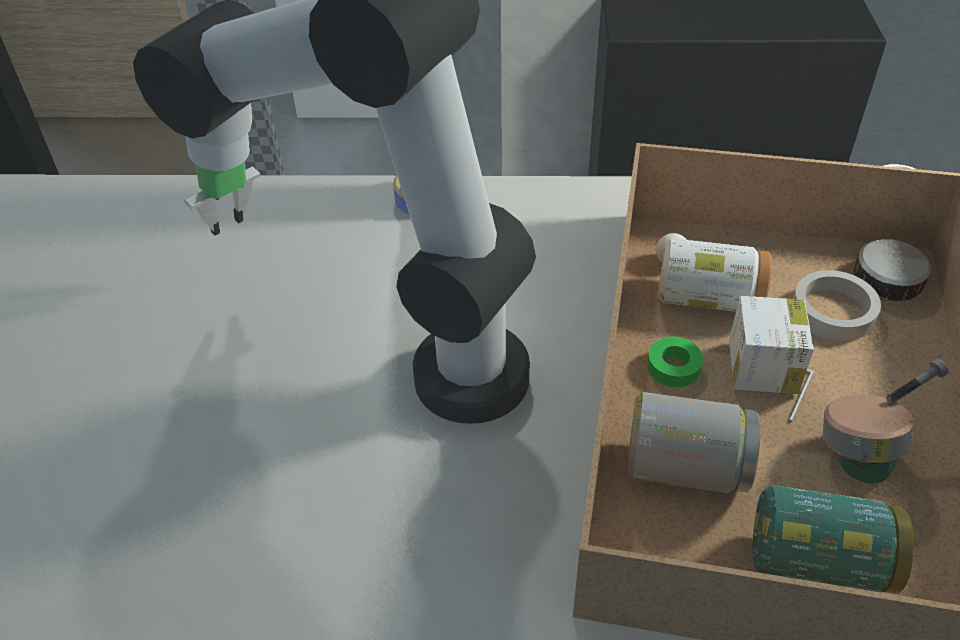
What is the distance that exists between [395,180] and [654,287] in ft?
1.277

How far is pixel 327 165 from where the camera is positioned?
9.602 ft

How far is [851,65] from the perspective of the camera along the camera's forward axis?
2.247 m

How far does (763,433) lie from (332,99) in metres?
2.371

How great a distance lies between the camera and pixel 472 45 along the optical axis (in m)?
3.441

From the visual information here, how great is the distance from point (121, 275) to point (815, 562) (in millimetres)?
903

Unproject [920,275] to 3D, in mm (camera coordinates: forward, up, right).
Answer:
(1118, 54, 534)

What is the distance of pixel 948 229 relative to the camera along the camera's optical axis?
3.769 ft

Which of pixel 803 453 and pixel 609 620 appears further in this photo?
pixel 803 453

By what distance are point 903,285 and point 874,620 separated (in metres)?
0.492

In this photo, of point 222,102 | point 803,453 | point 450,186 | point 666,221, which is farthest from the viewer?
point 666,221

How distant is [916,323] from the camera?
3.643 ft

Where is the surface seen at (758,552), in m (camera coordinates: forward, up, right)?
(0.860, -0.217, 0.260)

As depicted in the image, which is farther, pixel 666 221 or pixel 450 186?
pixel 666 221

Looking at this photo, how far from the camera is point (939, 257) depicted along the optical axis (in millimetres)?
1169

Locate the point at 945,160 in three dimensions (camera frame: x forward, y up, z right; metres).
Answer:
(2.872, 0.497, 1.450)

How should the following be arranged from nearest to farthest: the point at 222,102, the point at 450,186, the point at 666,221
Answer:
the point at 450,186 < the point at 222,102 < the point at 666,221

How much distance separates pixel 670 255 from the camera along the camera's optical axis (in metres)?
1.092

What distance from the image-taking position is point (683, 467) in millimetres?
900

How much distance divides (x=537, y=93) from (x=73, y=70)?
155.7cm

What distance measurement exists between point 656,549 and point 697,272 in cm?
34.4

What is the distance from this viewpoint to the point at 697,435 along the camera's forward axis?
895 mm
